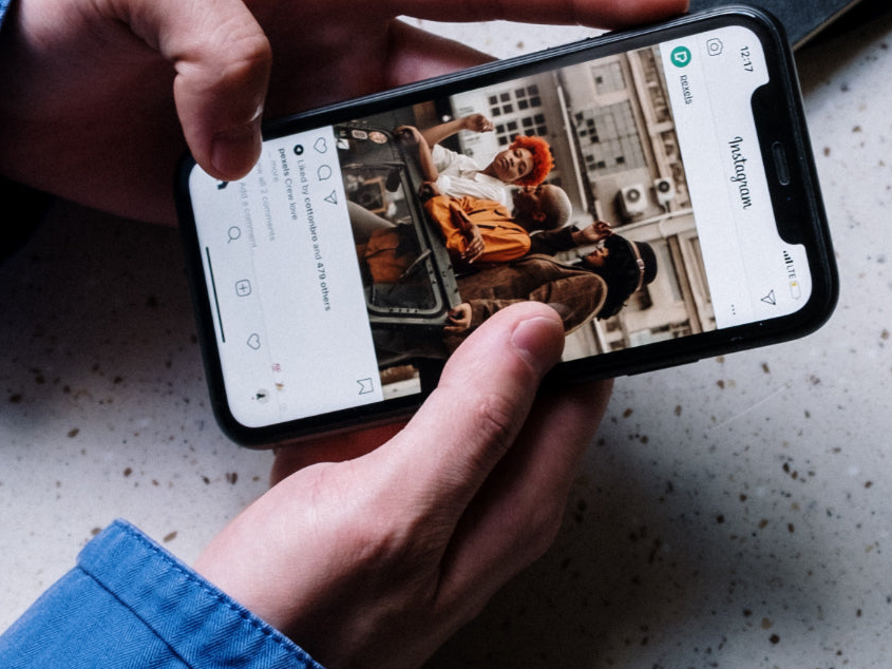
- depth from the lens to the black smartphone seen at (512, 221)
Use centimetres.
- Maybe 29.6 cm.
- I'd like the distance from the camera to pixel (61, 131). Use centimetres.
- Estimated at 31.7 cm.
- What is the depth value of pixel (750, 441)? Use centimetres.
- The camera is 33.0 cm from pixel (750, 441).
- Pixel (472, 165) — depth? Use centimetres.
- The camera is 29.9 cm from pixel (472, 165).
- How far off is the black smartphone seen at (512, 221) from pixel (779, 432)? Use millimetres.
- Somewhere around 94 mm.
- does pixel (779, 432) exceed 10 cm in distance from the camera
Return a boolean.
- True
